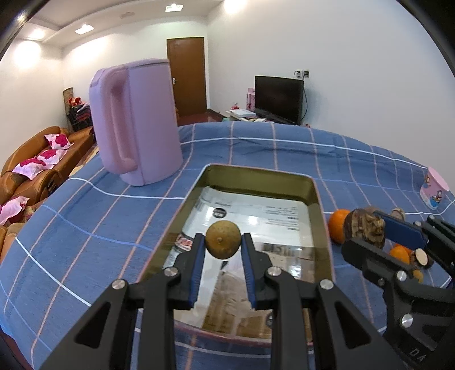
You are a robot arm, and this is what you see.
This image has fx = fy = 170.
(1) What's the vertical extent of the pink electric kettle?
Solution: 195 millimeters
